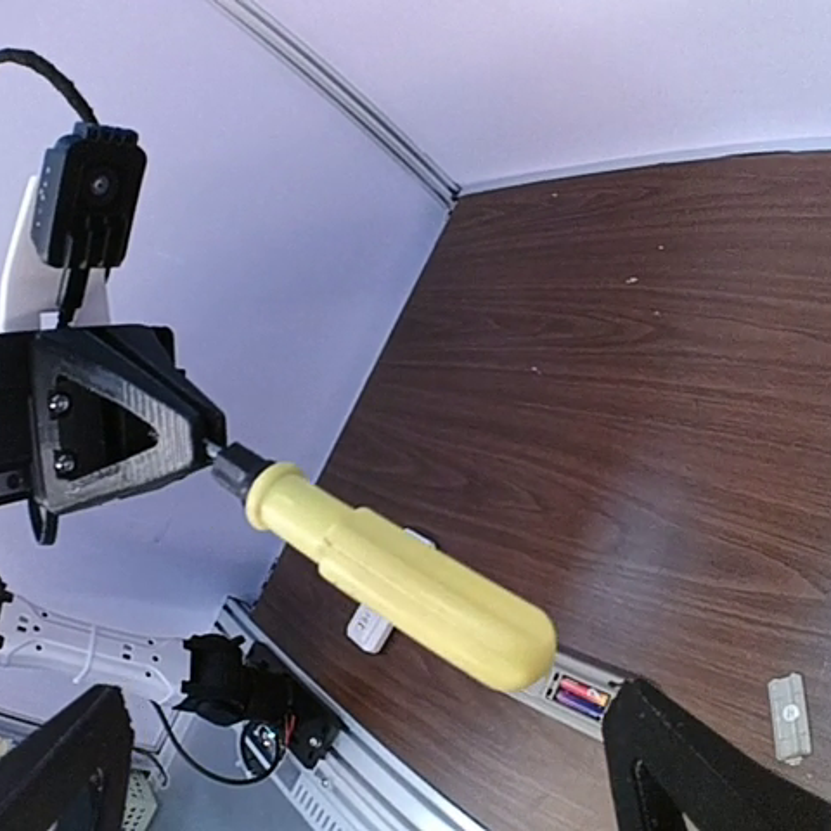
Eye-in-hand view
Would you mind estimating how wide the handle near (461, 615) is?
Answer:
18 mm.
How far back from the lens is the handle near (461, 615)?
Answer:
114 mm.
